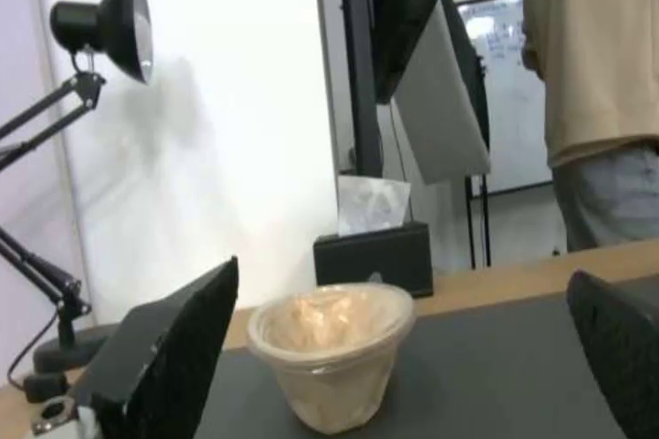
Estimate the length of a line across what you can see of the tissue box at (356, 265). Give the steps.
Actual size: about 19.6 cm
Endpoints: (315, 269), (430, 258)
Apparent size = sqrt((430 - 315)^2 + (269 - 258)^2) = 116 px
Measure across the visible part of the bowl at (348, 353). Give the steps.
Actual size: about 10.7 cm
Endpoints: (275, 375), (405, 337)
Apparent size = sqrt((405 - 275)^2 + (375 - 337)^2) = 135 px
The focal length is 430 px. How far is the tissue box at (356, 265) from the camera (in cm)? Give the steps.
Distance from the camera = focal length * actual size / apparent size = 430 * 19.6 / 116 = 72.7 cm
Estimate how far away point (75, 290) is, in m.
0.723
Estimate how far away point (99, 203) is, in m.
0.876
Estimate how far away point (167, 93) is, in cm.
86.0
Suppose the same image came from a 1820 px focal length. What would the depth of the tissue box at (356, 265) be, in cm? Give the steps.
Distance from the camera = focal length * actual size / apparent size = 1820 * 19.6 / 116 = 307.5 cm
